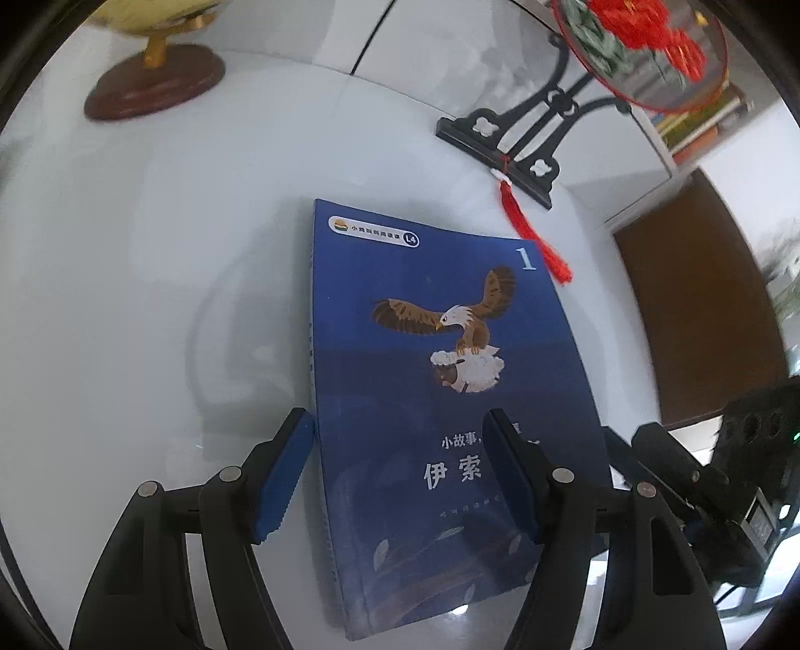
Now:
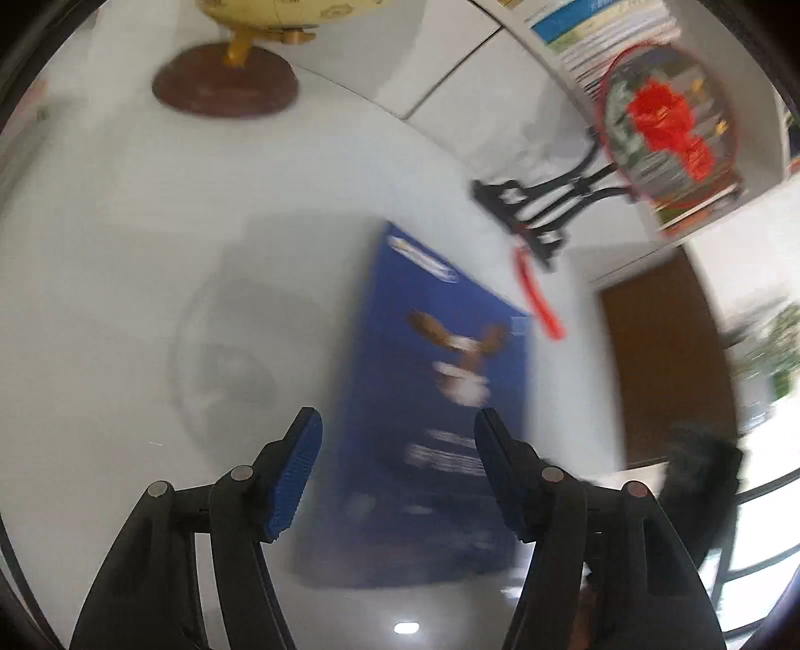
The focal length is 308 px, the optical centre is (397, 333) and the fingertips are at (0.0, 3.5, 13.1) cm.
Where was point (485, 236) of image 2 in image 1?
[465, 178]
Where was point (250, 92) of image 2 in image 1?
[171, 83]
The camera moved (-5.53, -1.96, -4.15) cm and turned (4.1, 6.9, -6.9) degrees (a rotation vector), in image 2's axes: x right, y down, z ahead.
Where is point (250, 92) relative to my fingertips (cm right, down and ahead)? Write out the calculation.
Same point in image 1: (171, 83)
Lens distortion: too large to triangulate
Estimated depth ≈ 16.1 cm
Right of the camera ≈ -11.2 cm
Down from the camera ≈ -18.4 cm
From the fingertips = (right, down, depth) − fingertips = (-11.2, -18.4, 16.1) − (0.0, 3.5, 13.1) = (-11.2, -21.9, 3.0) cm
If I closed now, would that point be between the fingertips? no
